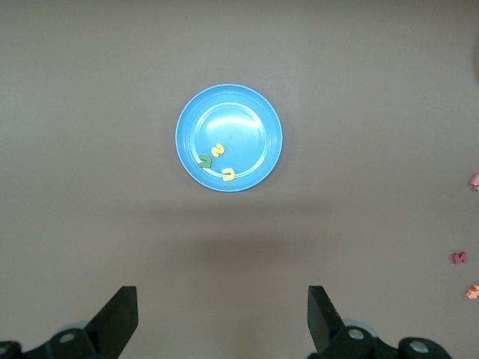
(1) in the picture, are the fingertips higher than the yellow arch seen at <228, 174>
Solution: no
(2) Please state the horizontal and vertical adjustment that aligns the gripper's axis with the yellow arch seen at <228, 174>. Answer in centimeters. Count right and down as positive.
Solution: (-1.6, -4.3)
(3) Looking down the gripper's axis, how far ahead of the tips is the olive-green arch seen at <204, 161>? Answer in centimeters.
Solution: 39.8
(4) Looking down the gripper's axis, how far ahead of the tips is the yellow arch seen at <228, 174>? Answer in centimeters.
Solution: 40.0
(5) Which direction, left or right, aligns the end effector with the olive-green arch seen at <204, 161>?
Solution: left
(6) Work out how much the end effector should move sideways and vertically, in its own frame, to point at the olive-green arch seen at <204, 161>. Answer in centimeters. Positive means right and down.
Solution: (-6.1, -6.9)
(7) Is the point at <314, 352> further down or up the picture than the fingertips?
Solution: down
